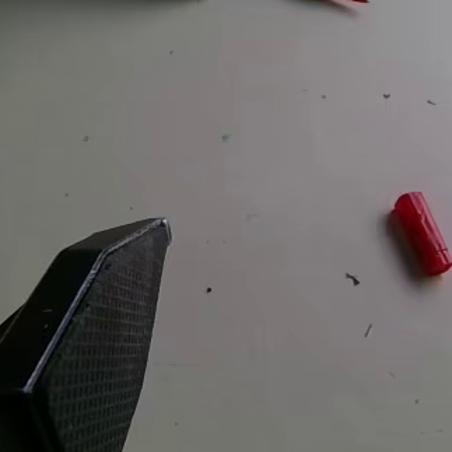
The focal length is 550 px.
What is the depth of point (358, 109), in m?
0.263
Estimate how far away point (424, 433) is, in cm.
18.1
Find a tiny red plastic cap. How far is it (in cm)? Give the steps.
Pixel: (421, 234)
Opposite edges: (403, 195), (441, 273)
Size in pixels = √((441 − 403)² + (273 − 195)²) = 87 px
True size ≈ 3.5 cm
Depth = focal length × true size / size in pixels = 550 × 3.5 / 87 = 22.1 cm
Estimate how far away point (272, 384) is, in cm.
18.4
